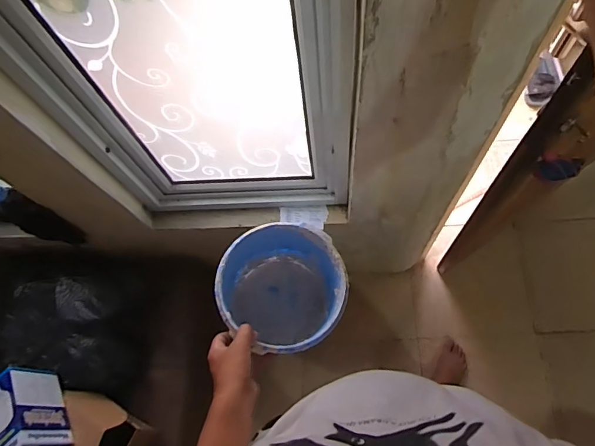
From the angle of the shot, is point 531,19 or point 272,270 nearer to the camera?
point 531,19

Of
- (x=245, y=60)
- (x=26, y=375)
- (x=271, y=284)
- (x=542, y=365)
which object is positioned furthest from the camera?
(x=542, y=365)

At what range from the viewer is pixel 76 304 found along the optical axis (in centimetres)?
119.1

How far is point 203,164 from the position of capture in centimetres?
99.6

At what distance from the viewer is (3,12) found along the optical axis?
0.588 meters

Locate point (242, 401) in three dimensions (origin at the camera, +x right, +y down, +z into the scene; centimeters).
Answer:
(-7.5, 24.5, 59.4)

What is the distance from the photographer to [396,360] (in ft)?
4.934

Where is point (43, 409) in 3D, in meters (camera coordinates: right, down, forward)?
(-0.613, 0.452, 1.071)

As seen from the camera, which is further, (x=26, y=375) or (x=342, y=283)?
(x=26, y=375)

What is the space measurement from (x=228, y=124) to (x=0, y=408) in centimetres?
87.1

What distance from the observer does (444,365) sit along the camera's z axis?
1.451 meters

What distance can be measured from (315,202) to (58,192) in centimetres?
60.2

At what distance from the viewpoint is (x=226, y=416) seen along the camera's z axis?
1.903ft

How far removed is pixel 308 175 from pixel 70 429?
85.3cm

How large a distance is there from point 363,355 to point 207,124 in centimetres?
98.9

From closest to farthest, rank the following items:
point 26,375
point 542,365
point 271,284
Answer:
point 271,284, point 26,375, point 542,365

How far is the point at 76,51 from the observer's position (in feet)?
2.211

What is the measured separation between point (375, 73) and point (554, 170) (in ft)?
1.467

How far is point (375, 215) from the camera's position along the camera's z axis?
1.037m

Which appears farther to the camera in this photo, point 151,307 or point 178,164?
point 151,307

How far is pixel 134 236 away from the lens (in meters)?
1.212

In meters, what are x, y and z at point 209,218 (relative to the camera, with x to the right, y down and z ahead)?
(-0.231, -0.013, 1.152)

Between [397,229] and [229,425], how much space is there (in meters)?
0.677
